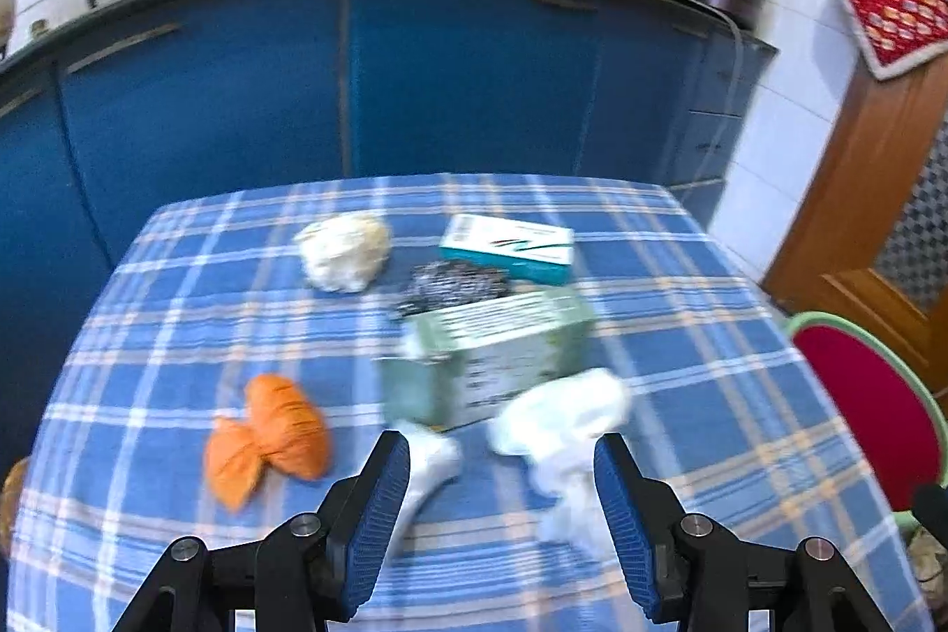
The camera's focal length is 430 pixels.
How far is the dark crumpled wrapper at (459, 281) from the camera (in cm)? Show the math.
Physical size ≈ 6.3 cm
Endpoints: (400, 294), (504, 272)
Apparent size = √((504 - 400)² + (294 - 272)²) = 106 px
Depth = focal length × physical size / apparent size = 430 × 6.3 / 106 = 25.6 cm
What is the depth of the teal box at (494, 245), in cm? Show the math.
Physical size ≈ 9.2 cm
Endpoints: (442, 237), (573, 259)
Apparent size = √((573 - 442)² + (259 - 237)²) = 133 px
Depth = focal length × physical size / apparent size = 430 × 9.2 / 133 = 29.7 cm
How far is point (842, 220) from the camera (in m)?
0.95
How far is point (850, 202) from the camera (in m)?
0.90
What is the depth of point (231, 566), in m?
0.06
